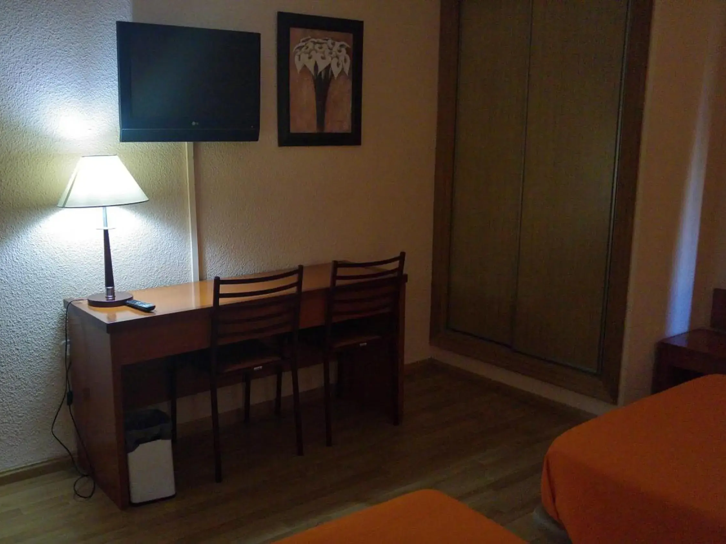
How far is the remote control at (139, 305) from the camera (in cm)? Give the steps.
Edge pixels: (124, 301), (154, 309)
Physical size across the view ≈ 13.1 cm
Size in pixels = sqrt((154 - 124)^2 + (309 - 301)^2) = 31 px
Focal length ≈ 640 px
Depth = focal length * physical size / size in pixels = 640 * 13.1 / 31 = 270.5 cm
